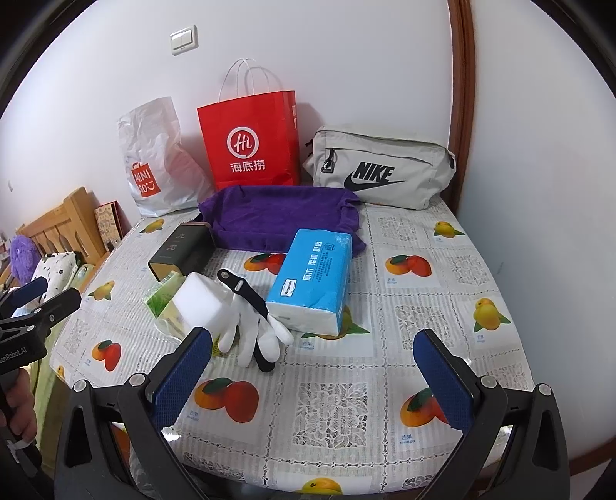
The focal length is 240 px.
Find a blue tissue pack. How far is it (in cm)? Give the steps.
Location: (312, 280)
Edge pixels: (277, 274), (346, 287)
Span in the image = √((346 − 277)² + (287 − 274)²) = 70 px
Real span ≈ 9.2 cm
Depth = focal length × real span / span in the image = 240 × 9.2 / 70 = 31.5 cm
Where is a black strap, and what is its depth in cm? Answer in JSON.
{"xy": [258, 302], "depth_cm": 31.0}
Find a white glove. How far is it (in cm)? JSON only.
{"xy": [255, 334], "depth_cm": 28.5}
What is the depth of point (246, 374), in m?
0.260
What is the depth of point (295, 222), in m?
0.501
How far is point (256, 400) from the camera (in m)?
0.235
